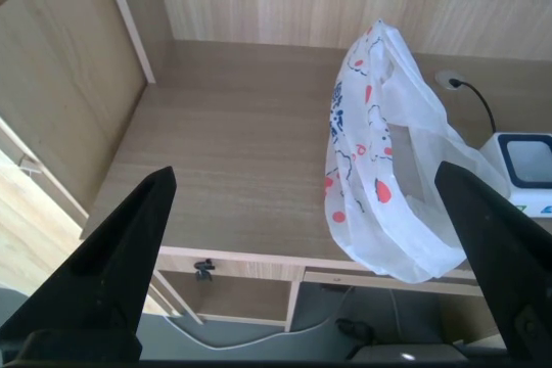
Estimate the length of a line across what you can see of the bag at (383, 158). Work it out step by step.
Physical span ≈ 27.1 cm
Edge pixels: (333, 93), (462, 260)
Span in the image = √((462 - 333)² + (260 - 93)²) = 211 px
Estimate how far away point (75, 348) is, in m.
0.067
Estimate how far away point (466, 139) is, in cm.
55.0
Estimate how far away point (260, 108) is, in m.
0.586
